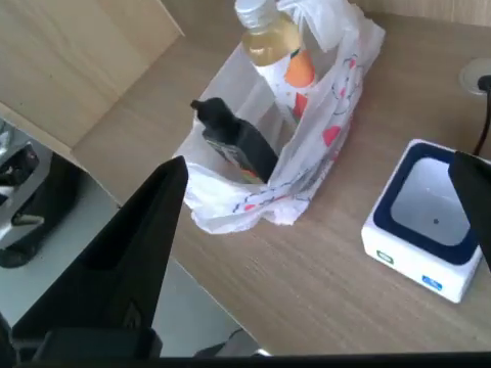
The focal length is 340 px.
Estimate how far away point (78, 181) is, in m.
1.825
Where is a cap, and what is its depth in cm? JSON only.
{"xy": [255, 16], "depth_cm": 33.5}
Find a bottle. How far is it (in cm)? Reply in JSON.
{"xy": [273, 46], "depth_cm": 35.3}
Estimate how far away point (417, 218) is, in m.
0.294
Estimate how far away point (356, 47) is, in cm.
40.4
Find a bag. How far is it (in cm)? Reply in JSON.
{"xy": [230, 203], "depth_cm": 37.5}
